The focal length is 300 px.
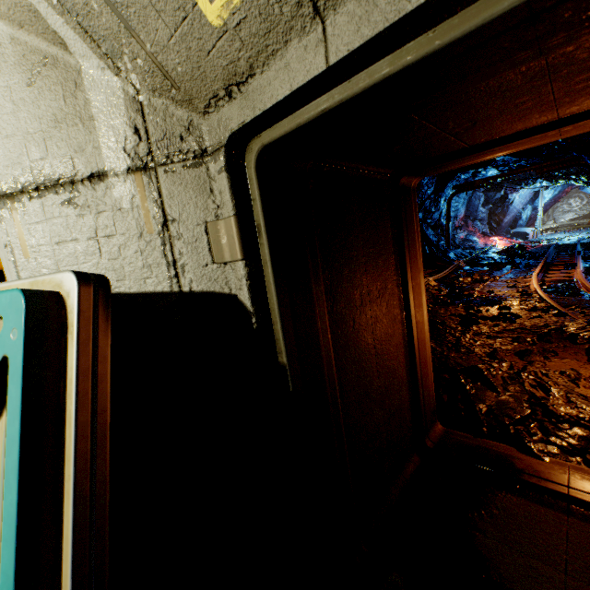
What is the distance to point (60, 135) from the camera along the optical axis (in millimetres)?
1322

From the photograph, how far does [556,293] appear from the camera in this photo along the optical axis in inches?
258

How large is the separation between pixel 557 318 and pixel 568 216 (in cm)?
3762

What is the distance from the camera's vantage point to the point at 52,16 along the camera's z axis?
1135mm

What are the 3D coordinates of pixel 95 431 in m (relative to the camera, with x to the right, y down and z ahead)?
(-0.66, 0.45, 0.97)

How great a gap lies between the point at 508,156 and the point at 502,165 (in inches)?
58.1

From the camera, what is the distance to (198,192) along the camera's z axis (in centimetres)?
130

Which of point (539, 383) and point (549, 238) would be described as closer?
point (539, 383)

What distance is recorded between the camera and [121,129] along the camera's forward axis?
50.9 inches

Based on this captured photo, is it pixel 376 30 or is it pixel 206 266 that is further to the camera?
pixel 206 266

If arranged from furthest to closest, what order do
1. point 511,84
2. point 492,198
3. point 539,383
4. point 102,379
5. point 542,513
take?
point 492,198, point 539,383, point 542,513, point 511,84, point 102,379

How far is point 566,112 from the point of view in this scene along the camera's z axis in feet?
5.05

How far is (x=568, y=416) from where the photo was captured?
2602mm

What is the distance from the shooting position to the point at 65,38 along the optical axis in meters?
1.19

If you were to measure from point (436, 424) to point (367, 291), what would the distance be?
67.0 inches

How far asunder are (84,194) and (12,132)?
1.39 ft

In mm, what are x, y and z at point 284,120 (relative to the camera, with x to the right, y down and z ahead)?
(-40, -655, 1106)

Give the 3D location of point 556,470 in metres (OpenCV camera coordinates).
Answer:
(1.92, 1.29, 2.16)

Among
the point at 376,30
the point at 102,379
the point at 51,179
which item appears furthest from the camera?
the point at 51,179

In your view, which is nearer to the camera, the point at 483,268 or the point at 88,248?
the point at 88,248

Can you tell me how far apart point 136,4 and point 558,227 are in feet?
129

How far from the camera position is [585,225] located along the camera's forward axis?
89.0 ft

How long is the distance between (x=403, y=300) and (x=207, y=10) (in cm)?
214
